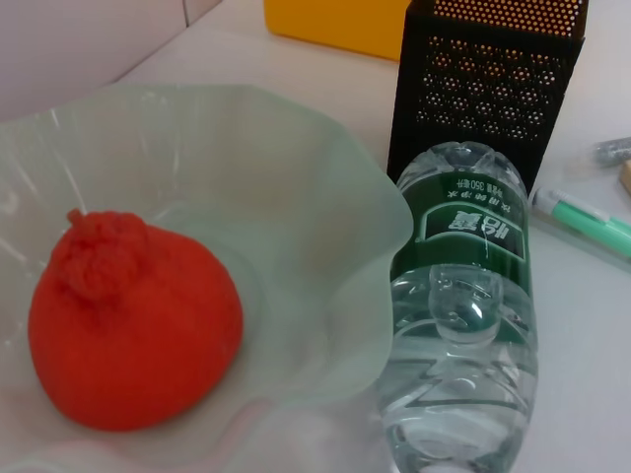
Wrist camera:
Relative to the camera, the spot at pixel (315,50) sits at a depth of 44.5cm.
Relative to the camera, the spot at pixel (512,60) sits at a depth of 25.2cm.
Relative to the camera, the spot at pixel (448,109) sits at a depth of 27.3cm.
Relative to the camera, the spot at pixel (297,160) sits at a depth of 30.0cm.
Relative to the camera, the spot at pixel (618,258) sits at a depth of 30.2cm.
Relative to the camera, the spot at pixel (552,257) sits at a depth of 30.3cm.
